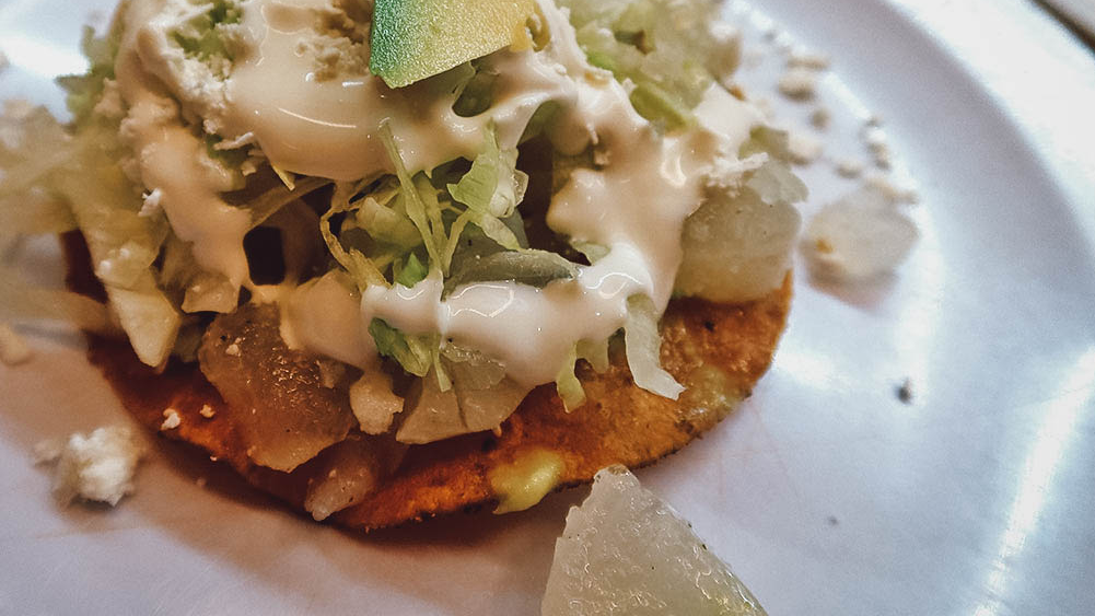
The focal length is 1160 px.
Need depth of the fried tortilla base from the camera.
0.204 m
